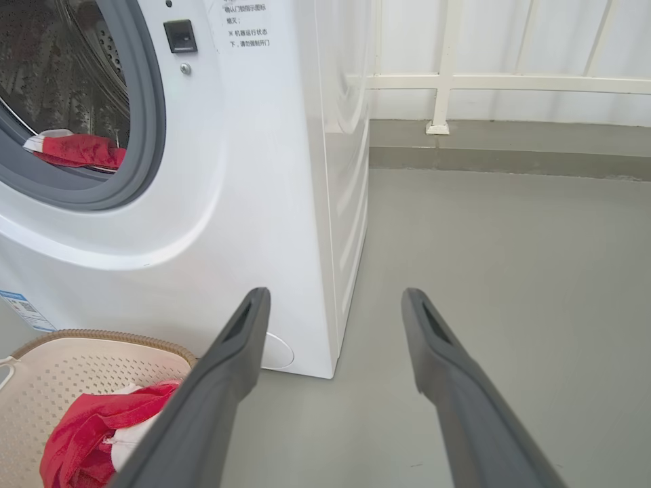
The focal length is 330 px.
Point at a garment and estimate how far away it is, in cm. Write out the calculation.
Position in the image: (64, 148)
Edge pixels: (71, 166), (77, 134)
Span in pixels = sqrt((77 - 71)**2 + (166 - 134)**2) = 33 px
Real span ~ 4.6 cm
Depth = focal length * real span / span in pixels = 330 * 4.6 / 33 = 46.0 cm
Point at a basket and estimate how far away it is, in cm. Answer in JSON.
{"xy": [73, 363], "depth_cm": 50.7}
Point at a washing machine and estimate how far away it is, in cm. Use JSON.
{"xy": [215, 83], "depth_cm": 27.2}
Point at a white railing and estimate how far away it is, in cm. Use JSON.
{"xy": [393, 80], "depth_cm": 110.4}
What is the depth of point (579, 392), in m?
0.504
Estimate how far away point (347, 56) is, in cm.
37.7
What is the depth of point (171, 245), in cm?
40.6
